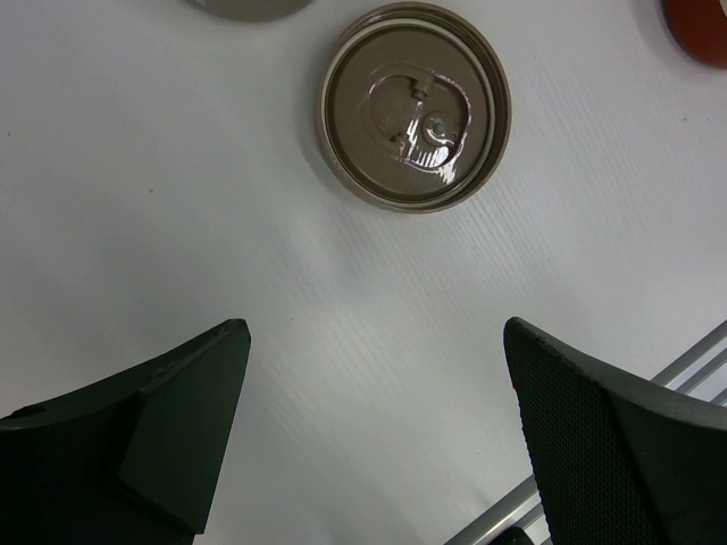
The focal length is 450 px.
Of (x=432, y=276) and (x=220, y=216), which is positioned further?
(x=432, y=276)

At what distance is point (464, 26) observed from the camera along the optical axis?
25.2 centimetres

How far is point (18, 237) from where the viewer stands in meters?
0.225

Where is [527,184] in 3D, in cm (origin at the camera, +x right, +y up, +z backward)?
(10.4, 5.8, -29.0)

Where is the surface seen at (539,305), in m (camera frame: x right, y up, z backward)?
(0.116, -0.022, -0.302)

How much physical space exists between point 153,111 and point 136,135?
0.051 ft

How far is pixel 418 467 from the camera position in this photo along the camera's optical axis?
0.968ft

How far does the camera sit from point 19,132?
0.220 m

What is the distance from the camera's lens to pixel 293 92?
249mm

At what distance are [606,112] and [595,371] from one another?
0.868 ft

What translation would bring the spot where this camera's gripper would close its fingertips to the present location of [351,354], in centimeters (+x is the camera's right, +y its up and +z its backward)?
(-1.2, -3.1, -12.6)

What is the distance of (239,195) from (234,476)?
0.548 ft

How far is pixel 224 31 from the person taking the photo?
237 millimetres

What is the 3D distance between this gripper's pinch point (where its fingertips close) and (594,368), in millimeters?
71

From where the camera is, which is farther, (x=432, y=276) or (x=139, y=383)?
(x=432, y=276)

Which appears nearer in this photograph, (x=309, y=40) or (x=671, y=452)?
(x=671, y=452)

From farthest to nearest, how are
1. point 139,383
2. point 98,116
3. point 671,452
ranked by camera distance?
point 98,116
point 139,383
point 671,452

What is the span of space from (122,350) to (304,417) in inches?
4.38

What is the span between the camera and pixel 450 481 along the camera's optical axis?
0.302 metres

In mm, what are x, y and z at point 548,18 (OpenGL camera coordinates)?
(114, 162, -280)

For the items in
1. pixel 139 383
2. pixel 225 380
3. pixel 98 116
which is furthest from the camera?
pixel 98 116

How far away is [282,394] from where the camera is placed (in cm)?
26.7

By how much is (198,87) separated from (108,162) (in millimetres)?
62

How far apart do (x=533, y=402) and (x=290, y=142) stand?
193 mm

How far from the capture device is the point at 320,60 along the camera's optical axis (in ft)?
0.821

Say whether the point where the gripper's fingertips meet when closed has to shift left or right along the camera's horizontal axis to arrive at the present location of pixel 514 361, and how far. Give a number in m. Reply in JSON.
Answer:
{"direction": "right", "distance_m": 0.045}

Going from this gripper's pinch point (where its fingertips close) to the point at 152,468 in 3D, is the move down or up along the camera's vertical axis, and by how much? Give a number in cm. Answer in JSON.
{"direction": "down", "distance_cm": 2.0}
